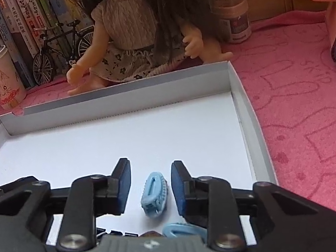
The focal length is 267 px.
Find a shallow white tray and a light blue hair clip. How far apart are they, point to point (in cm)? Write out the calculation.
Shallow white tray: at (252, 120), depth ≈ 17.7 cm
Light blue hair clip: at (154, 193), depth ≈ 17.4 cm
Difference across the image ≈ 8.4 cm
Depth difference = 17.7 - 17.4 = 0.3 cm
Straight-line distance = √(difference across the image² + depth difference²) = √(8.4² + 0.3²) = 8.4 cm
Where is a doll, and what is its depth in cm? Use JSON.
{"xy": [134, 17], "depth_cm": 33.3}
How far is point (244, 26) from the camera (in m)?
0.354
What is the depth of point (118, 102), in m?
0.288
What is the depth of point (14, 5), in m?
0.423
